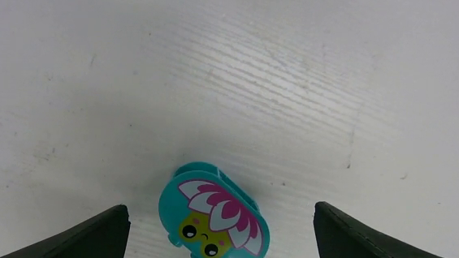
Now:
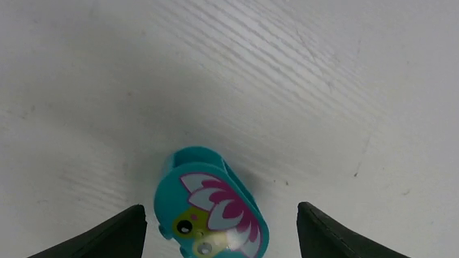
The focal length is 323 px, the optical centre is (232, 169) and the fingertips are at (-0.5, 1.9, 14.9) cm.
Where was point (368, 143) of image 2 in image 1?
[353, 135]
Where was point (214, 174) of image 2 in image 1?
[208, 179]
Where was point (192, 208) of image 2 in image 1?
[193, 212]
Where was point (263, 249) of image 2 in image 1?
[266, 244]
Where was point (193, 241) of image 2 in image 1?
[200, 244]
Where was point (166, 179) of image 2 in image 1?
[166, 189]
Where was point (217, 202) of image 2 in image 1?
[214, 204]
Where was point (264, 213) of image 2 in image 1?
[264, 213]
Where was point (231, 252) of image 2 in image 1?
[235, 250]
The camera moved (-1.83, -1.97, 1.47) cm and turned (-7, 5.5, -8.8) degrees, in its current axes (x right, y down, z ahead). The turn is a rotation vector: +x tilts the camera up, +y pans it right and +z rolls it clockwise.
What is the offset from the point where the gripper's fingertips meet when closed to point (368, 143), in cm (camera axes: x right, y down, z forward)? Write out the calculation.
In image 1: (353, 135)
Lens distortion: small
Without the rotation = (353, 135) rotated by (7, -5.5, 8.8) degrees = (327, 113)
Shift in x = 327 - 368 = -41 px
Pixels from centre = 327 - 232 = 95 px
Depth = (focal length * move right - pixels from centre * move ahead) / shift = (323 * (-1.83) - 95 * 1.47) / (-41) = (-591.09 - 139.65) / (-41) = -730.74 / (-41) = 17.8 cm
Right of the camera = (x - centre x) * depth / focal length = (368 - 232) * 17.8 / 323 = 7.5 cm
Down from the camera = (y - centre y) * depth / focal length = (143 - 169) * 17.8 / 323 = -1.4 cm
From the fingertips = (right, down, depth) - fingertips = (7.5, -1.4, 17.8) - (-0.5, 1.9, 14.9) = (8.0, -3.3, 2.9) cm
Between the fingers? no
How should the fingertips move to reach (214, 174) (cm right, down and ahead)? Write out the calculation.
In image 1: (208, 179)
Lens distortion: small
Without the rotation = (208, 179) rotated by (7, -5.5, 8.8) degrees = (178, 133)
Shift in y = 133 - 174 = -41 px
Pixels from centre = 133 - 169 = -36 px
Depth = (focal length * move down - pixels from centre * move ahead) / shift = (323 * (-1.97) - (-36) * 1.47) / (-41) = (-636.31 - (-52.92)) / (-41) = -583.39 / (-41) = 14.2 cm
Right of the camera = (x - centre x) * depth / focal length = (214 - 232) * 14.2 / 323 = -0.8 cm
Down from the camera = (y - centre y) * depth / focal length = (174 - 169) * 14.2 / 323 = 0.2 cm
From the fingertips = (right, down, depth) - fingertips = (-0.8, 0.2, 14.2) - (-0.5, 1.9, 14.9) = (-0.3, -1.7, -0.7) cm
Between the fingers? maybe
